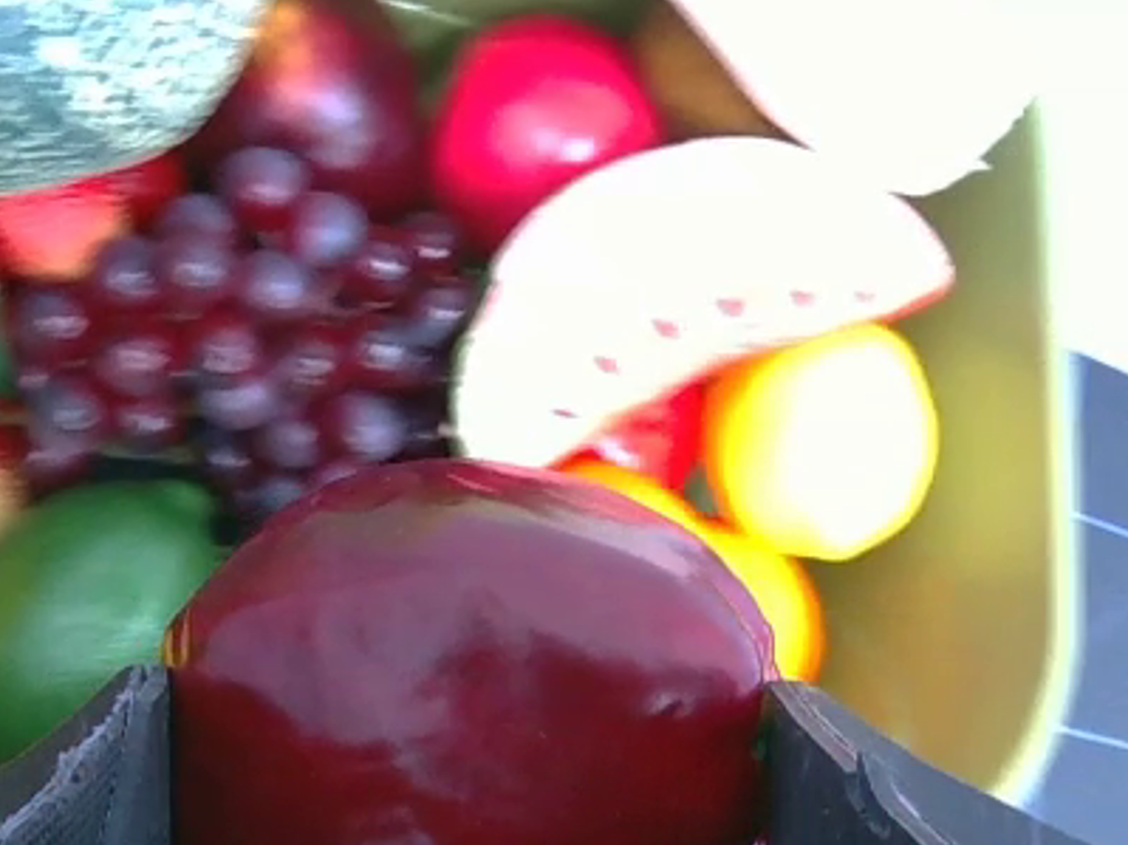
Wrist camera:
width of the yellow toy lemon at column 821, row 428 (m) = 0.069
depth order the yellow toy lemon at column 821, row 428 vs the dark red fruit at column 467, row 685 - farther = yellow toy lemon
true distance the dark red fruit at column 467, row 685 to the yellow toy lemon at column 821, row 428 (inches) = 8.8
